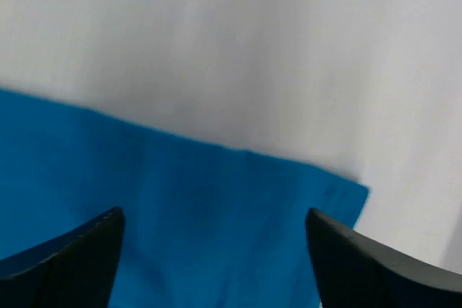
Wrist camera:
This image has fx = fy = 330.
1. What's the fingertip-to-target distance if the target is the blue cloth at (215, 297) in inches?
~2.4 inches
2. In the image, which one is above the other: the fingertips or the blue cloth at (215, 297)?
the fingertips
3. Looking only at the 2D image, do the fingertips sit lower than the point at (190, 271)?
no
